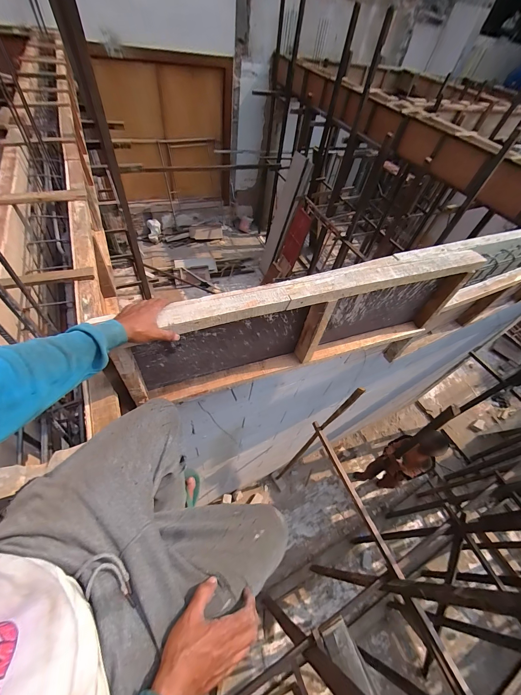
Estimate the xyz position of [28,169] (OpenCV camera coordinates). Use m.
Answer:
(-1.040, -0.797, 1.207)

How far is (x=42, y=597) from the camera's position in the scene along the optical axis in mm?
290

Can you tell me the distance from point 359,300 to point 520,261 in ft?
4.616

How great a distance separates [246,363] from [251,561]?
569mm

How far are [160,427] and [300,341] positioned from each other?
1.709ft

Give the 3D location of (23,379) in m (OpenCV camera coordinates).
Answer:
(-0.336, 0.045, 0.383)

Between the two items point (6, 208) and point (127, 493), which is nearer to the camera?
point (127, 493)

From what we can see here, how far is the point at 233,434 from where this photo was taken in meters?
1.597

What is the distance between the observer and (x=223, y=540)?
0.468m

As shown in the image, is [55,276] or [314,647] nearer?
[55,276]

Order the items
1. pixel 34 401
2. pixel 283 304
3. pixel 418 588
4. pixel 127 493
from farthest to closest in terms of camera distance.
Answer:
pixel 418 588, pixel 283 304, pixel 127 493, pixel 34 401

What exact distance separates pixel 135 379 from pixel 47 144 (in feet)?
4.710

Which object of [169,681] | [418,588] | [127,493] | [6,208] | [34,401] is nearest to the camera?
[169,681]

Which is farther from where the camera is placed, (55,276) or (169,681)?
(55,276)

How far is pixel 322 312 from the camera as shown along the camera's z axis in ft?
2.506

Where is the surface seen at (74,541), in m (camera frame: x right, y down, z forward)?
(-0.291, 0.303, 0.420)

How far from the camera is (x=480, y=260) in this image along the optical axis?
89.5cm

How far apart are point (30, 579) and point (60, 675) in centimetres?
10.1

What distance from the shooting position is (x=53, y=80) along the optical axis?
151.0 centimetres

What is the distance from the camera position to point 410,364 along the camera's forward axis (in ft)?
7.395

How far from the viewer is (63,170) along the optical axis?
1255 millimetres

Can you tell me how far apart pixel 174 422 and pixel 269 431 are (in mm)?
1345

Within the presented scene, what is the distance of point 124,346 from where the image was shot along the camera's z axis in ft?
1.850
